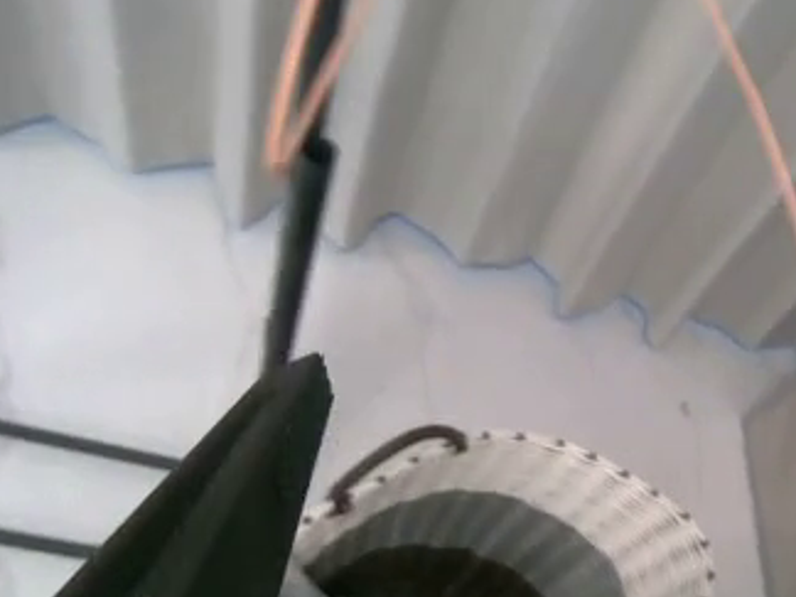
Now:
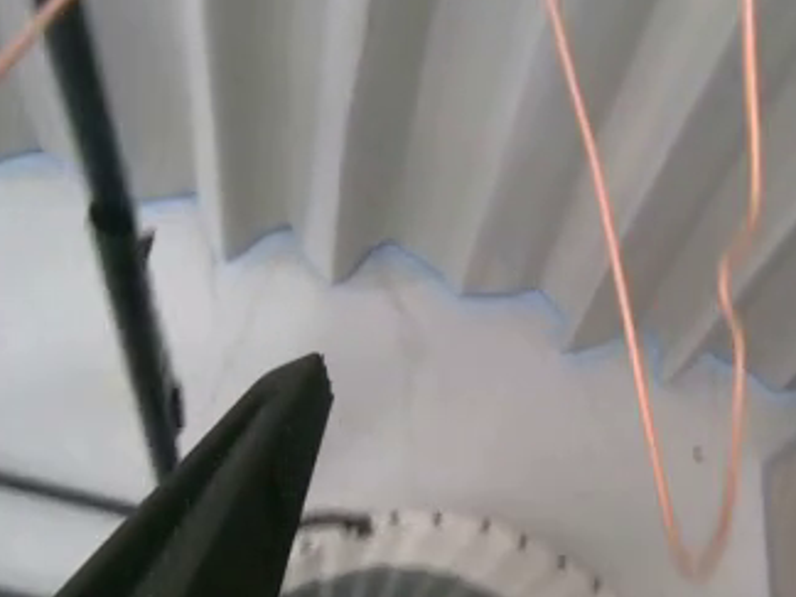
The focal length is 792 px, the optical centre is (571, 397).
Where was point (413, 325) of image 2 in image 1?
[421, 292]
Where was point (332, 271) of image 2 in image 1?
[346, 240]
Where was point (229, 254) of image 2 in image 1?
[244, 223]
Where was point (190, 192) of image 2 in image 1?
[206, 162]
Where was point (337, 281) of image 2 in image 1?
[348, 250]
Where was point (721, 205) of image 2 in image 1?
[714, 177]
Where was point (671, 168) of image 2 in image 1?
[676, 142]
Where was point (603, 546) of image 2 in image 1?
hidden
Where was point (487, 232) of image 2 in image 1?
[497, 202]
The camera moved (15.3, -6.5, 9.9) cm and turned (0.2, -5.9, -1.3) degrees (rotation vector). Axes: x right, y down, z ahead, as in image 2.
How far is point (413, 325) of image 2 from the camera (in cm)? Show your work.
In image 1: (421, 292)
Lens distortion: small
With the camera's turn undone = (421, 292) rotated by (-0.2, 5.9, 1.3) degrees = (507, 294)
Disparity in x = 507 − 413 = 94 px
Pixels from centre = 507 − 571 = -64 px
Depth = (focal length × move right − pixels from centre × move ahead) ÷ disparity = (792 × 15.3 − (-64) × 9.9) ÷ 94 = (12117.6 − (-633.6)) ÷ 94 = 12751.2 ÷ 94 = 135.7 cm
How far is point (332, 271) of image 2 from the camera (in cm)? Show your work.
In image 1: (346, 240)
Lens distortion: small
With the camera's turn undone = (346, 240) rotated by (-0.2, 5.9, 1.3) degrees = (436, 242)
Disparity in x = 436 − 332 = 104 px
Pixels from centre = 436 − 571 = -135 px
Depth = (focal length × move right − pixels from centre × move ahead) ÷ disparity = (792 × 15.3 − (-135) × 9.9) ÷ 104 = (12117.6 − (-1336.5)) ÷ 104 = 13454.1 ÷ 104 = 129.4 cm
